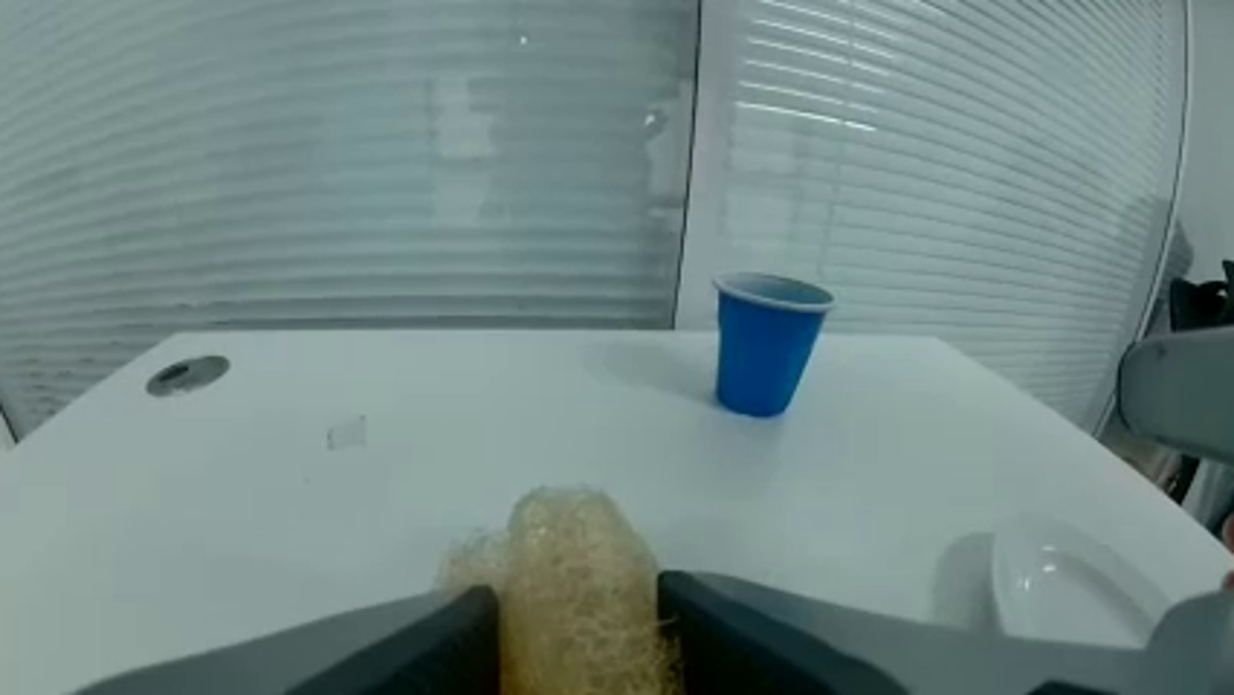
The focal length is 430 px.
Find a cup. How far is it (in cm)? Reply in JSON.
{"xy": [769, 343], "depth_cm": 22.8}
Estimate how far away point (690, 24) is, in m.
0.326
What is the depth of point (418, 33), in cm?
31.3
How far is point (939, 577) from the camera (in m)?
0.142
